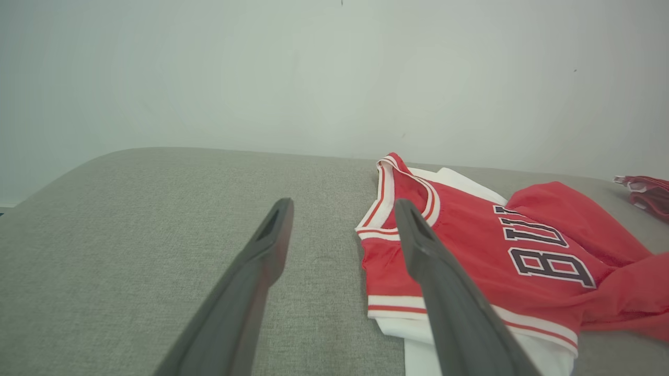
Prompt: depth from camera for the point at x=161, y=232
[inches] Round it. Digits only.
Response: 9

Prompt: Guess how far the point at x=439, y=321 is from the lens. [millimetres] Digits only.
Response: 68

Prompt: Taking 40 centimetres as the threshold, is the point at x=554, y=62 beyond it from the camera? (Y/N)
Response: Y

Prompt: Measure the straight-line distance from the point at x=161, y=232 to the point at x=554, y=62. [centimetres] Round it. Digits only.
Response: 83

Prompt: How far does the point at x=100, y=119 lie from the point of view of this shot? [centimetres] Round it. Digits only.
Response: 53

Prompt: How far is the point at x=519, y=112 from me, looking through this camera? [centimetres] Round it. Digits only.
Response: 61

